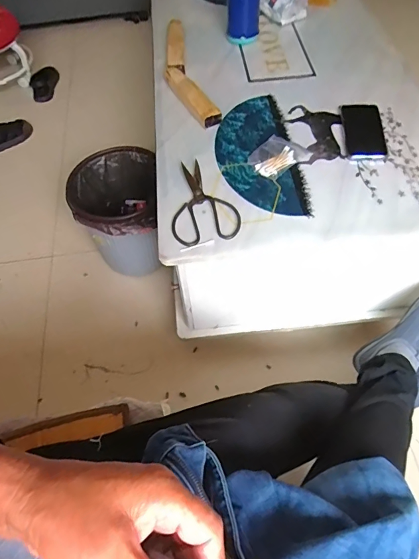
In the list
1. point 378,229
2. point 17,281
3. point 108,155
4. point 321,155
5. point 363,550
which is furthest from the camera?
point 17,281

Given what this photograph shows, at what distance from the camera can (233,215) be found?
2.280 ft

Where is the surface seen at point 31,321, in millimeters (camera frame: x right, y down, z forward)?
(-478, 113, 1066)

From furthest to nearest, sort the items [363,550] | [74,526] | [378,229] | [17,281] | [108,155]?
1. [17,281]
2. [108,155]
3. [378,229]
4. [363,550]
5. [74,526]

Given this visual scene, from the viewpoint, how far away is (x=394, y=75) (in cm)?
93.9

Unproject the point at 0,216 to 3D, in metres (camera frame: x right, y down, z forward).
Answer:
(-0.738, -0.221, 1.401)

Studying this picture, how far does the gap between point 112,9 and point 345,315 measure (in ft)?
6.566

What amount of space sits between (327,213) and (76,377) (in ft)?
2.241

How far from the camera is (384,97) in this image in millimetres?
886

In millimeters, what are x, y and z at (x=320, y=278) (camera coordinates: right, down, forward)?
(219, -2, 782)

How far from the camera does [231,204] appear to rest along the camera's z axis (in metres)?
0.705

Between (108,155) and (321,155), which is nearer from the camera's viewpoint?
(321,155)

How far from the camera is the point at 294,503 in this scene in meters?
0.389

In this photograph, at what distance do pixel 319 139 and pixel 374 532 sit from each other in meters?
0.675

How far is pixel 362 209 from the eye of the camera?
0.693 m

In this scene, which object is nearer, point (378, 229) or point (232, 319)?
point (378, 229)

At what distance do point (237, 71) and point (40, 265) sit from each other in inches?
29.49

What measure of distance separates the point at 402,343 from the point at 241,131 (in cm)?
53.0

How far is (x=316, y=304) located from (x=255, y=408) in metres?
0.412

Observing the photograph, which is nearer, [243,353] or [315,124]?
[315,124]

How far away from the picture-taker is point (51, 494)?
0.236m

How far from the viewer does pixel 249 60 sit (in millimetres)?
988

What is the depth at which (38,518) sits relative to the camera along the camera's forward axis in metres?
0.229
